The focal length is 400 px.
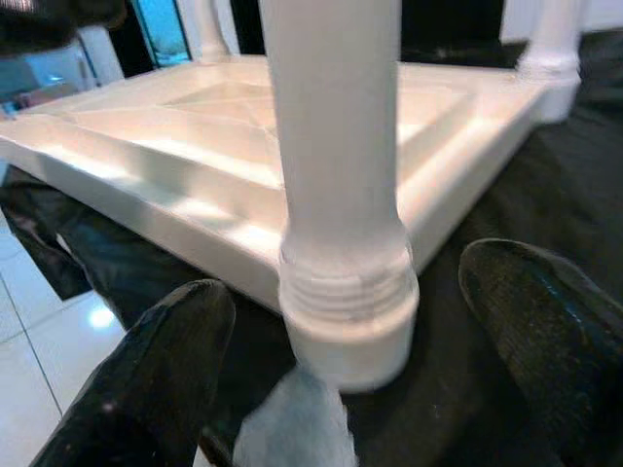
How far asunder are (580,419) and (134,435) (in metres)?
0.069

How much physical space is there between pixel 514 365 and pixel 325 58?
0.073 metres

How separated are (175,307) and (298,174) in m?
0.044

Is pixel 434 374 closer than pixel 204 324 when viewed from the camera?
No

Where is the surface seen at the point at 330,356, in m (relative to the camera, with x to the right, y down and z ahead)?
(0.006, 0.041, 0.126)

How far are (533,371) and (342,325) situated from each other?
56mm

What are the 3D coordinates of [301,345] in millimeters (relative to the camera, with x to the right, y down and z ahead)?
(-4, 39, 131)

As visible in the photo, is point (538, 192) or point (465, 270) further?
point (538, 192)

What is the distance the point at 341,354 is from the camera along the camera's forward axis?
0.408ft

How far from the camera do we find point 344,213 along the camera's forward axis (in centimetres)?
10.4

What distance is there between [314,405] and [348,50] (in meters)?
0.110

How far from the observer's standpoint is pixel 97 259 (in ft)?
0.746

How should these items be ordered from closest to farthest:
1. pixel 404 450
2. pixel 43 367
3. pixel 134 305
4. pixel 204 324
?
pixel 204 324, pixel 404 450, pixel 134 305, pixel 43 367

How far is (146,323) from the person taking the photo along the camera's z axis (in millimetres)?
74

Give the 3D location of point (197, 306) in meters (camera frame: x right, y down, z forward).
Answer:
(-0.024, 0.016, 0.082)

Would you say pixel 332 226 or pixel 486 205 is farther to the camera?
pixel 486 205

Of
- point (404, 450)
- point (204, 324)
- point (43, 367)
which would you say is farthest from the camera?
point (43, 367)

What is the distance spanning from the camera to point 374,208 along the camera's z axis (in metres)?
0.105

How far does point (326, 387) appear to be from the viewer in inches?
5.43

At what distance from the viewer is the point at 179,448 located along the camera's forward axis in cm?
6.7

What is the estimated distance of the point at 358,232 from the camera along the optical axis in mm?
107

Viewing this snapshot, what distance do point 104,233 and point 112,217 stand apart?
0.013 meters

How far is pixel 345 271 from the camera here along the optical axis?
11.2 centimetres
